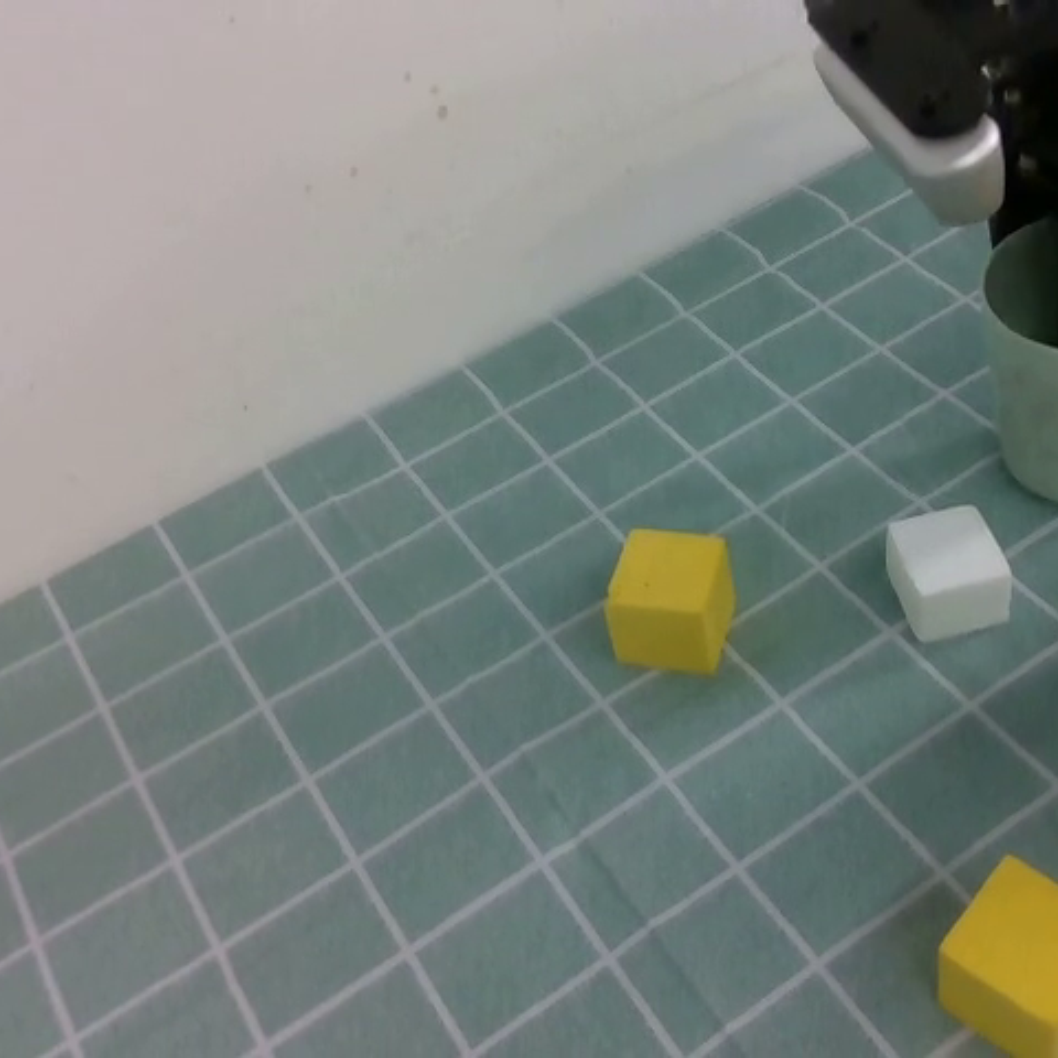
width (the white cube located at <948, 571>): 4 cm
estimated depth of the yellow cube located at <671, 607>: 46 cm
